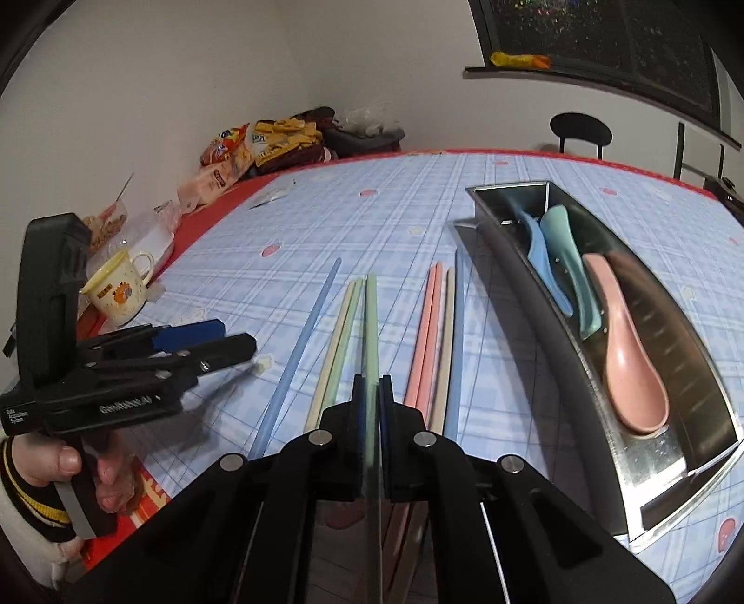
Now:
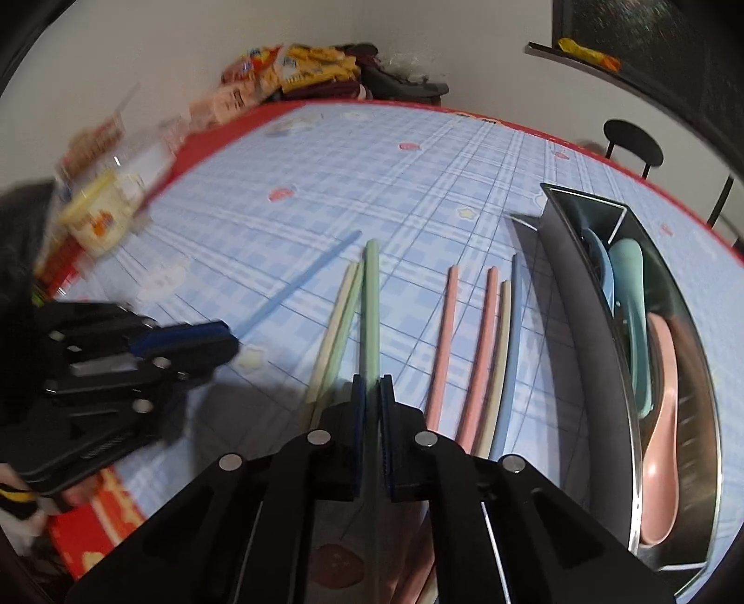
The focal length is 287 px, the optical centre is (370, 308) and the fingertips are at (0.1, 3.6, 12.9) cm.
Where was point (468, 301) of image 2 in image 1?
[420, 290]
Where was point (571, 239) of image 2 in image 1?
[493, 224]
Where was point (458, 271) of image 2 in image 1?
[411, 271]
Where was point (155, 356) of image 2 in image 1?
[178, 350]
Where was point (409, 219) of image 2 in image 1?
[371, 246]
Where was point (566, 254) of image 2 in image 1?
[495, 237]
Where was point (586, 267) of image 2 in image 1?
[509, 241]
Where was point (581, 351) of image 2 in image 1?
[522, 302]
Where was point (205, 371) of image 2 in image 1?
[224, 365]
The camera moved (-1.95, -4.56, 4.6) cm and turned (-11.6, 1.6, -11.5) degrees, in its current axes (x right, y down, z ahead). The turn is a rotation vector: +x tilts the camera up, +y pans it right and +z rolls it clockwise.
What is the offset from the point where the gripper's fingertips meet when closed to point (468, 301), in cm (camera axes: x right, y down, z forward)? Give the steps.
Same point in image 1: (420, 290)
Lens distortion: small
With the camera's turn undone = (420, 290) rotated by (11.6, -1.6, 11.5) degrees = (422, 241)
Parallax in y = 241 - 301 = -60 px
Pixels from centre = 241 - 308 = -67 px
Depth = (focal length * move down - pixels from centre * move ahead) / parallax = (287 * (-4.56) - (-67) * 4.6) / (-60) = (-1308.72 - (-308.2)) / (-60) = -1000.52 / (-60) = 16.7 cm
Right of the camera ≈ 5.9 cm
Down from the camera ≈ -0.5 cm
From the fingertips = (right, down, depth) - fingertips = (5.9, -0.5, 16.7) - (0.1, 3.6, 12.9) = (5.8, -4.1, 3.8) cm
Would closing now pinch that exact spot? no
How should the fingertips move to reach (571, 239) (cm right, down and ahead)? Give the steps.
Same point in image 1: (493, 224)
Lens distortion: too large to triangulate
Depth ≈ 13.7 cm
Right of the camera ≈ 12.1 cm
Down from the camera ≈ -4.2 cm
From the fingertips = (right, down, depth) - fingertips = (12.1, -4.2, 13.7) - (0.1, 3.6, 12.9) = (12.0, -7.8, 0.8) cm
Would closing now pinch that exact spot? no
